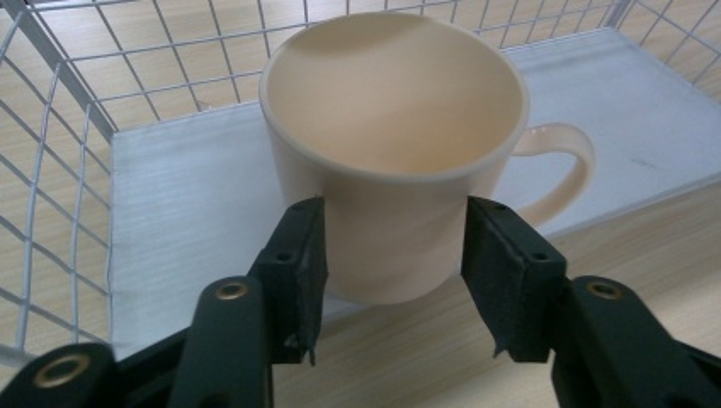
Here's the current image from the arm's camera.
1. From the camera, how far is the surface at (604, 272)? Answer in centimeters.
19.9 centimeters.
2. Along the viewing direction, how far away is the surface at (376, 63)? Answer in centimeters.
17.2 centimeters.
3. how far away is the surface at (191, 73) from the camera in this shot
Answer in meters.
0.281 meters.
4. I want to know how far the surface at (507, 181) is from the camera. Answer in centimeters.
21.4 centimeters.
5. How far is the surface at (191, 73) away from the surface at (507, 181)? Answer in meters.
0.241 meters.
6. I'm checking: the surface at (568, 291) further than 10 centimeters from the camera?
No.
